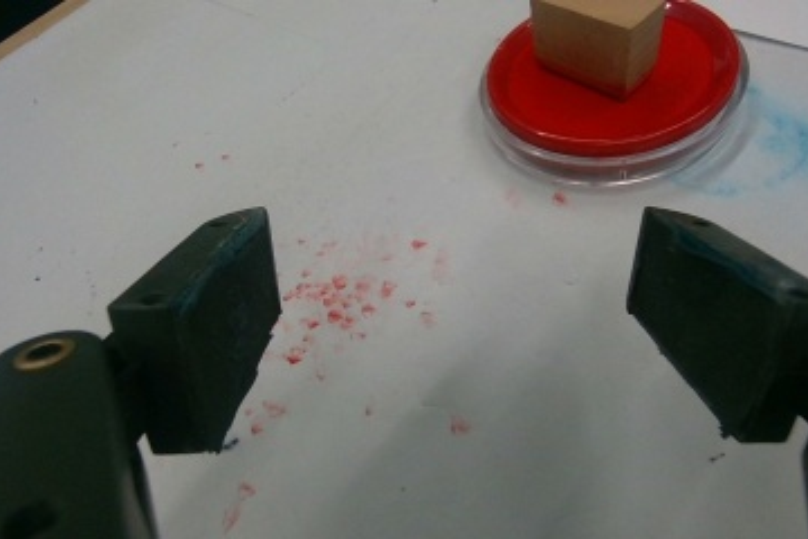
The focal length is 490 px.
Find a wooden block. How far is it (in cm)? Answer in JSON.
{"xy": [595, 34], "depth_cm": 13.4}
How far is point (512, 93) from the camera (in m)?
0.158
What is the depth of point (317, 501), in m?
0.117
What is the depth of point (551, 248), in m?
0.140
